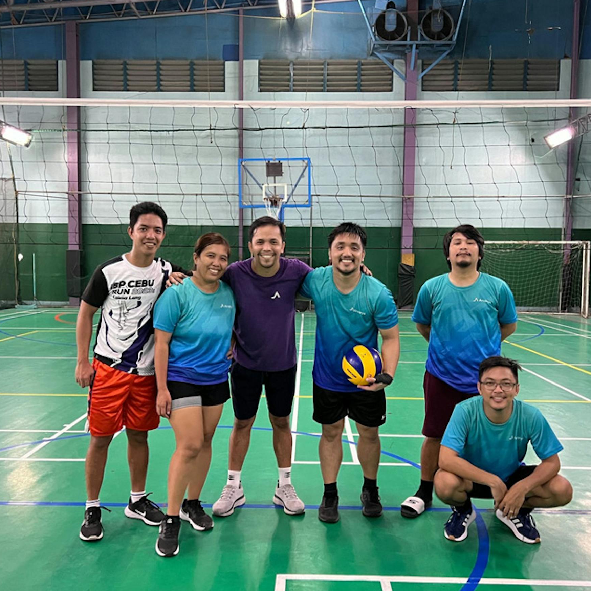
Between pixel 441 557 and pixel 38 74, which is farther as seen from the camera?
pixel 38 74

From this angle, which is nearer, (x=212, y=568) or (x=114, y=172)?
(x=212, y=568)

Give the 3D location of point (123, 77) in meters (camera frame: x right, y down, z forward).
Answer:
(-5.33, -6.77, 15.89)

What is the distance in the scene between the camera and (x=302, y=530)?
3.00 meters

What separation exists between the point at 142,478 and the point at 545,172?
15287mm

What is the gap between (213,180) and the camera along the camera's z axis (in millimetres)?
15607

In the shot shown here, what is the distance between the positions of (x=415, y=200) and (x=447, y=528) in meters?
13.5

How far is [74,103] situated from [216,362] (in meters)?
4.52

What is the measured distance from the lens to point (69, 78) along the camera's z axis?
51.8 ft

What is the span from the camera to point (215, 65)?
1571 cm

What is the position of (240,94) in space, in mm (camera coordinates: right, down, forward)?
(-1666, -6155, 15595)

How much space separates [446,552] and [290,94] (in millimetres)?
14972

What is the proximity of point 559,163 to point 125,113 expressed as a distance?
1315 cm

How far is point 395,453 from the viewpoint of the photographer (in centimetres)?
431

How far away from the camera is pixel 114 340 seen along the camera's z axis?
290 cm

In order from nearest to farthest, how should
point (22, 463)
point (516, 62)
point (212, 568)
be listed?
point (212, 568) → point (22, 463) → point (516, 62)

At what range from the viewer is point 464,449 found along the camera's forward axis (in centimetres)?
288

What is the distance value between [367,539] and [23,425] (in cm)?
365

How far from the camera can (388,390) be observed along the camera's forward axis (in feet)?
20.9

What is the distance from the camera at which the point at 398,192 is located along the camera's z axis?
607 inches

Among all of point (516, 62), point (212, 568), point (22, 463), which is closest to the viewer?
point (212, 568)

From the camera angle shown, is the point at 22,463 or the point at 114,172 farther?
the point at 114,172

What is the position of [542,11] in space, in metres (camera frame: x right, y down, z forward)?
(7.31, -8.41, 14.94)
